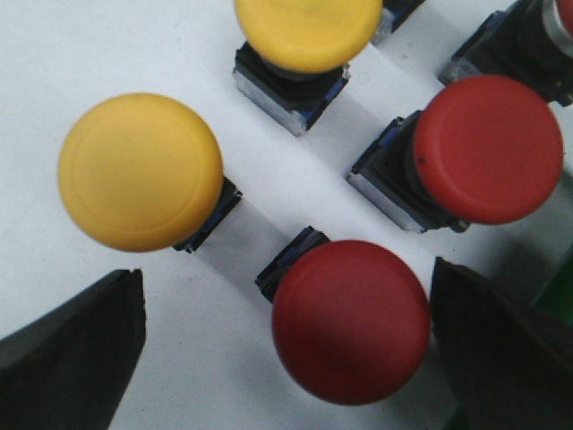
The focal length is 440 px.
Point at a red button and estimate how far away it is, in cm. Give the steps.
Pixel: (351, 313)
Edge pixels: (350, 241), (350, 404)
Apparent size = 404 - 241 = 163 px
Real size ≈ 3.8 cm
Distance = focal length * real size / apparent size = 440 * 3.8 / 163 = 10.3 cm
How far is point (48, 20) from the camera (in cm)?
17.9
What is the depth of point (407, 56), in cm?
19.1
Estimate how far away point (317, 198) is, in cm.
18.2
